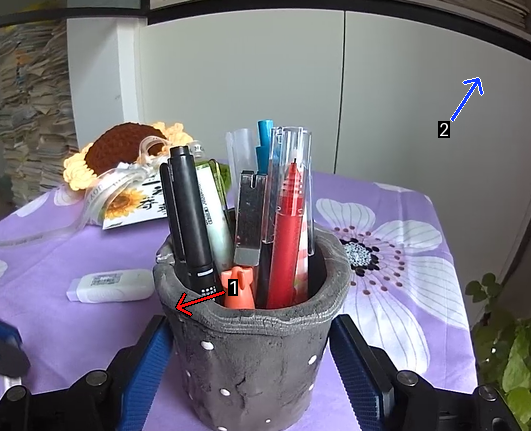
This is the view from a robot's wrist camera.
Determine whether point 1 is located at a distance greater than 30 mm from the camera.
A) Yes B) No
A)
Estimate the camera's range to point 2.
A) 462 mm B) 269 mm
A)
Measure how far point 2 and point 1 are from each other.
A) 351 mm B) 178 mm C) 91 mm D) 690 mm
D)
